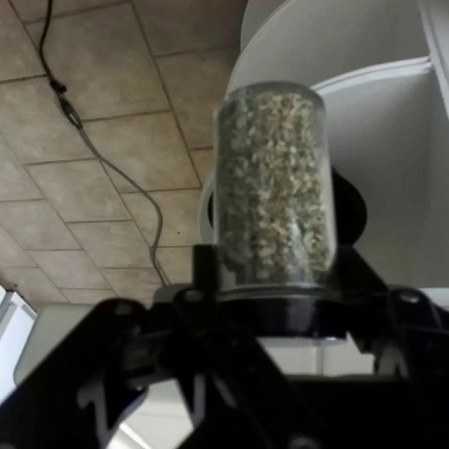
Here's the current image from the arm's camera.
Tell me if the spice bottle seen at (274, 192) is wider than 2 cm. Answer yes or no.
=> yes
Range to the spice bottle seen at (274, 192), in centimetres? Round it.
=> 14 cm
